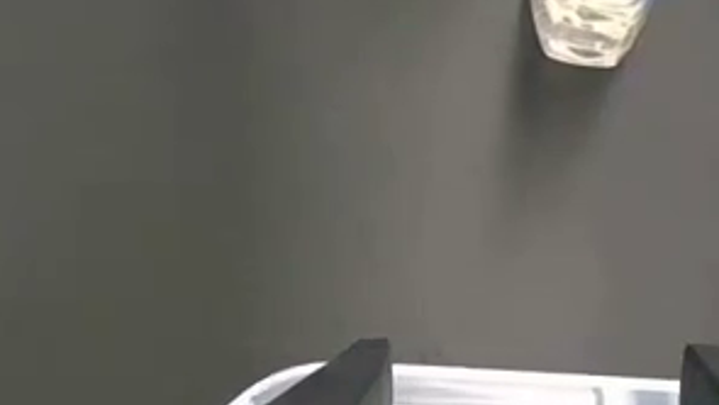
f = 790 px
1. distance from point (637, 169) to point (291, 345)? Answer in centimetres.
17.6 cm
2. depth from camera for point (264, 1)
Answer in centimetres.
39.9 cm
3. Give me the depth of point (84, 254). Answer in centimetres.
35.4 cm
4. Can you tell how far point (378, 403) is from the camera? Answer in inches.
3.6 in
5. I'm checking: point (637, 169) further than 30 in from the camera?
no
